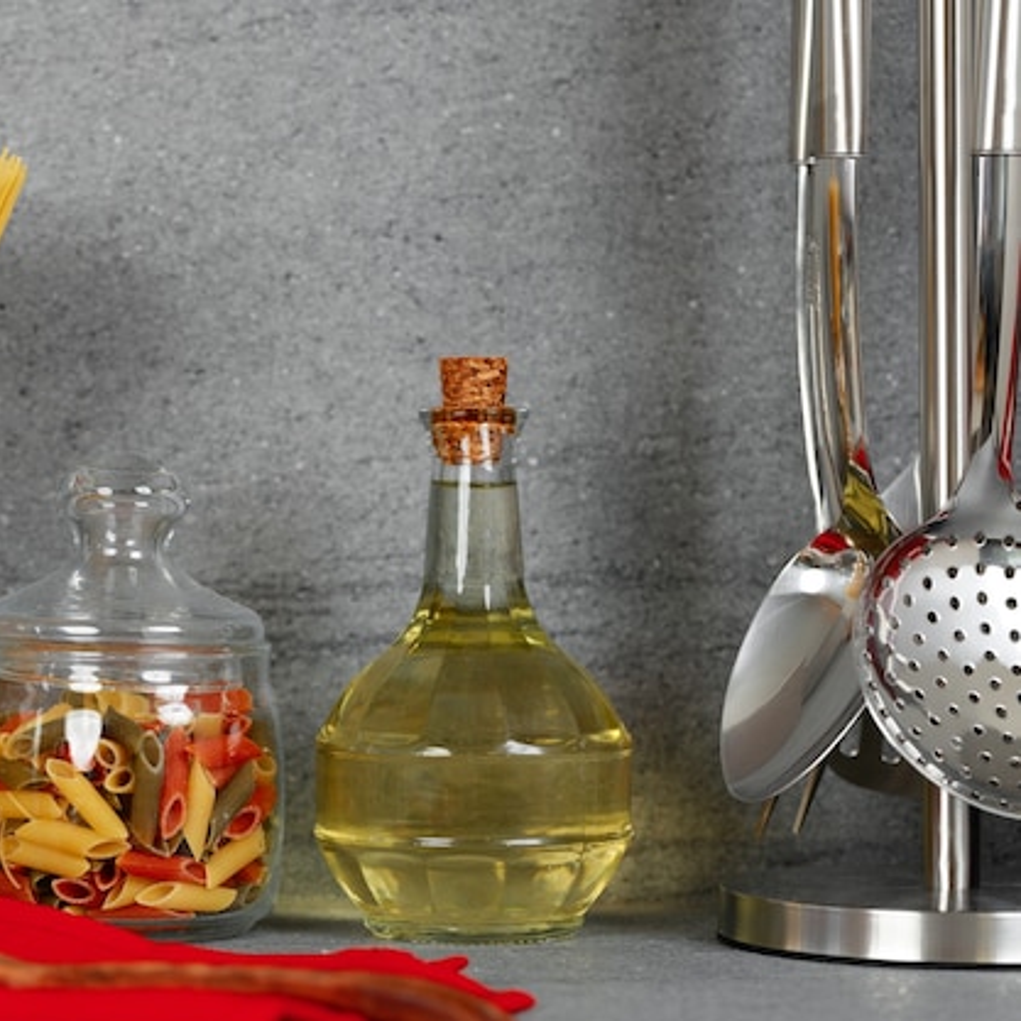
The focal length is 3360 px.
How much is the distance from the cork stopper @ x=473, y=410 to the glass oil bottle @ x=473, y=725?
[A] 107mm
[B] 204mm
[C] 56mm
A
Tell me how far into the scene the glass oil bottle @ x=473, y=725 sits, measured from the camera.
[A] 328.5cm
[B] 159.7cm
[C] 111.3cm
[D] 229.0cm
C
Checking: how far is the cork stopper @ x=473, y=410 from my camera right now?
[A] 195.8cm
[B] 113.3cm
B
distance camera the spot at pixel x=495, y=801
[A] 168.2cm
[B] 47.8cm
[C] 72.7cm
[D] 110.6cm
D
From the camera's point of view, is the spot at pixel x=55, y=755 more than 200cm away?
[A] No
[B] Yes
A
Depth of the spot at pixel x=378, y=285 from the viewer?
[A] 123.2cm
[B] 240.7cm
A
